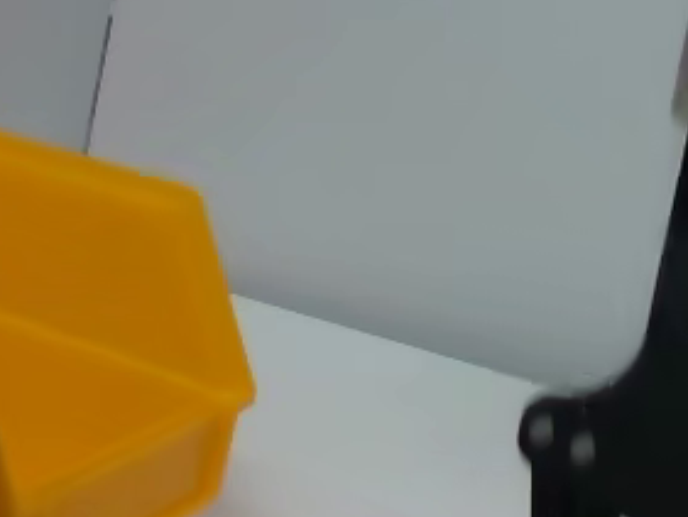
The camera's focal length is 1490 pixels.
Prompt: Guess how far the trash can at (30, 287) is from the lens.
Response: approximately 50.7 centimeters

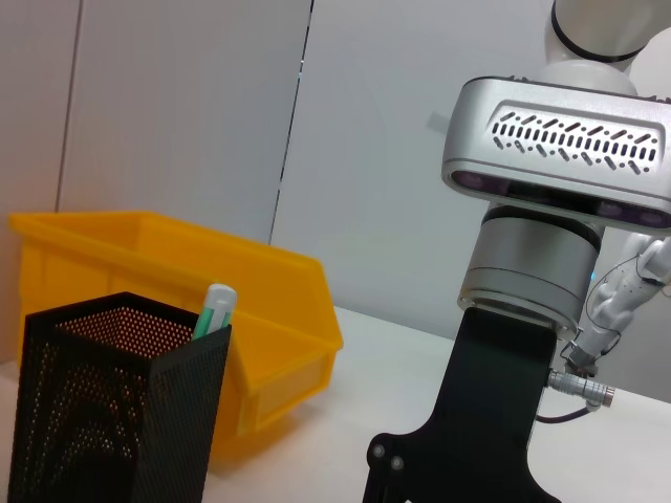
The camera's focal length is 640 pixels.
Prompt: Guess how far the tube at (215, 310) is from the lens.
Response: approximately 33.0 centimeters

